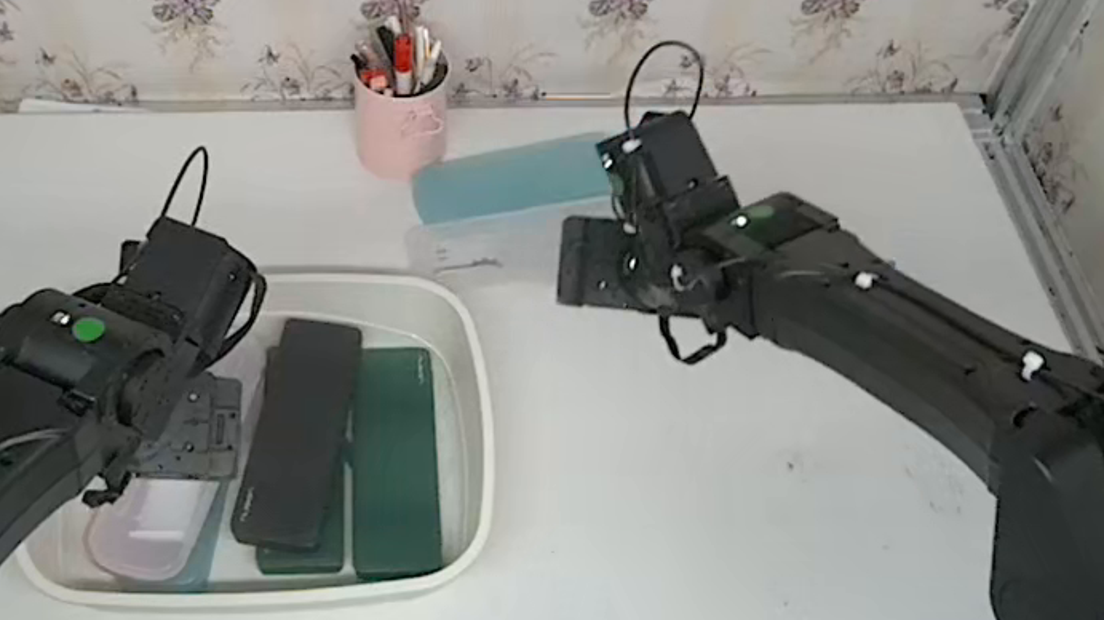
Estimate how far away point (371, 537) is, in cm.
90.8
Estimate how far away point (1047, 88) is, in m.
1.225
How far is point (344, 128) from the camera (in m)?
1.191
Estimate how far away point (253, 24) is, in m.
1.189
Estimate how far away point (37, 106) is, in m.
1.247
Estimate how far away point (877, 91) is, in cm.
127.9
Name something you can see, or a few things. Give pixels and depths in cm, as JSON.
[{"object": "white plastic storage box", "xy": [368, 417], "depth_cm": 97.4}, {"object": "black pencil case", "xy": [296, 440], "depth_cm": 92.8}, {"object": "pink pen cup", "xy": [397, 135], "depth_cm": 111.6}]
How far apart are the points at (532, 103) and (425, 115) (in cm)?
21.5
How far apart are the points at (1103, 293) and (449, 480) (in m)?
0.680
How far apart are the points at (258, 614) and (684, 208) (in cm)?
45.7
